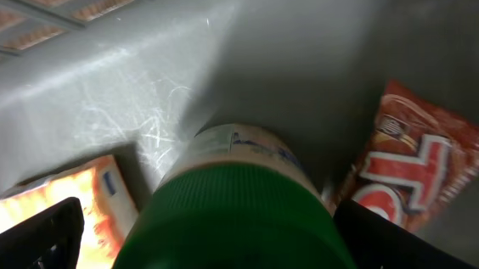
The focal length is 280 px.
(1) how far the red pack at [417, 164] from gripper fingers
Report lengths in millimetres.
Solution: 99 millimetres
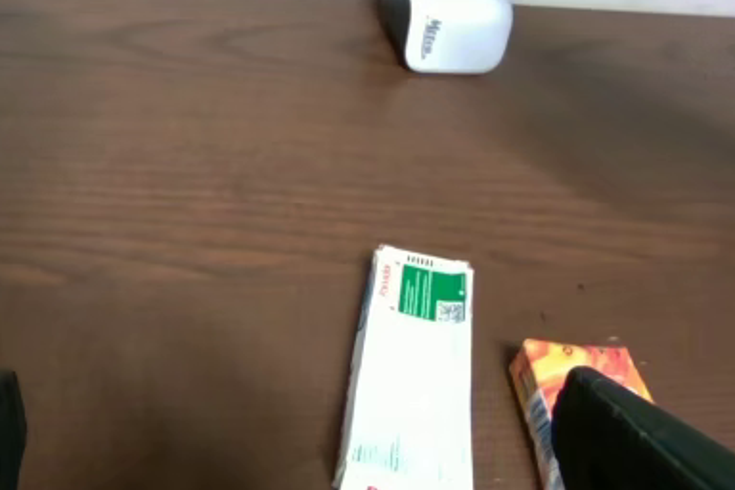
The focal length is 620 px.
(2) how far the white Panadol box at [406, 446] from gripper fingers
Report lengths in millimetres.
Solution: 183 millimetres
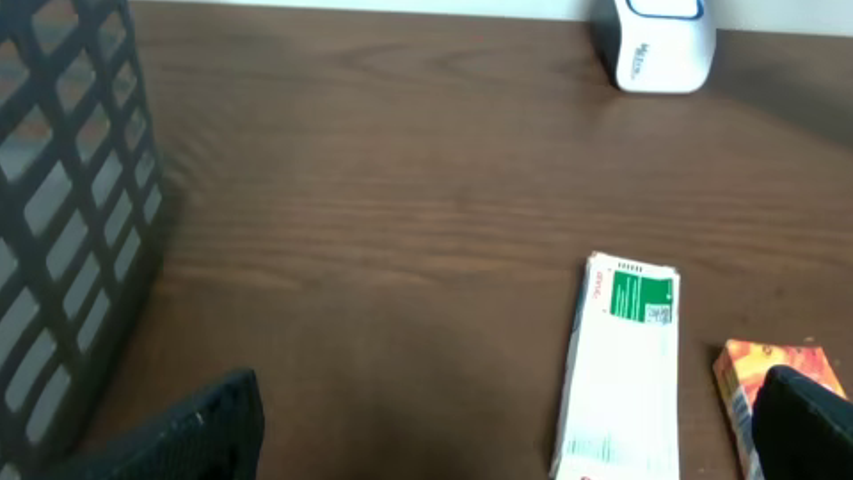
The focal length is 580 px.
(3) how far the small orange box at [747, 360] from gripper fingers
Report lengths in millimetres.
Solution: 232 millimetres
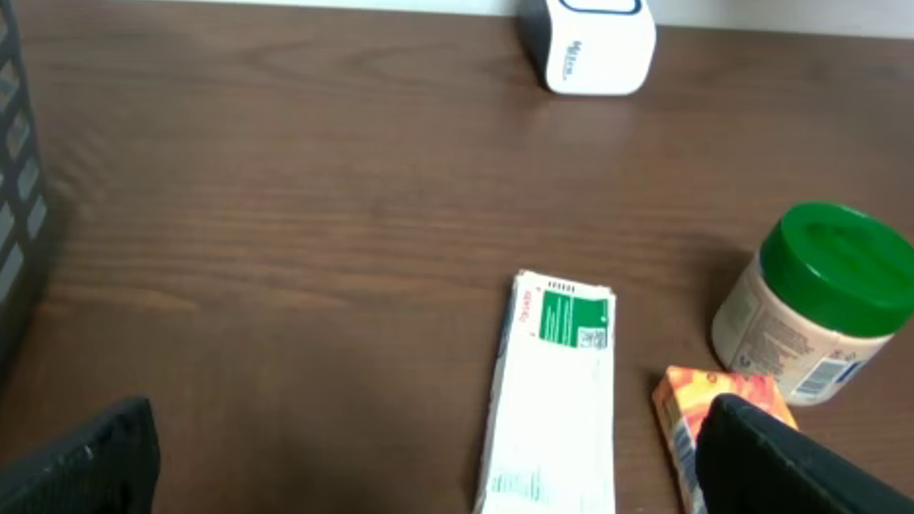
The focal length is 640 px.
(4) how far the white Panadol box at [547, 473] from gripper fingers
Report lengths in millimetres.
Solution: 183 millimetres
